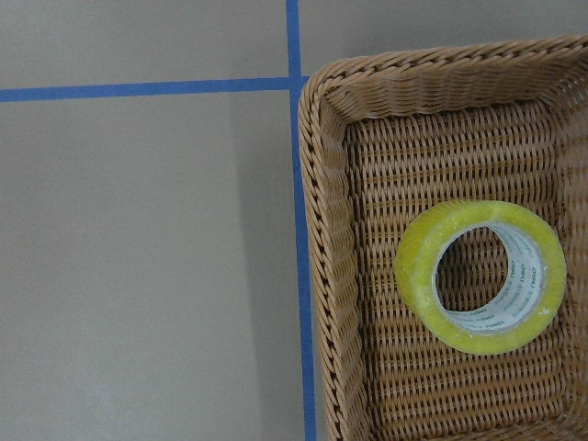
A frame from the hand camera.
(1) How far into the scene is the spot at column 356, row 60, counting from the camera? Measure in mm. Digits only.
Solution: 287
(2) am i right that the spot at column 327, row 214 is further from camera than the spot at column 247, row 220
Solution: No.
(3) what depth is the spot at column 395, row 156 at
Measure in mm. Digits only.
Solution: 345
(4) Less than 880 mm from the camera: is that where the spot at column 195, row 290 is?
Solution: Yes.
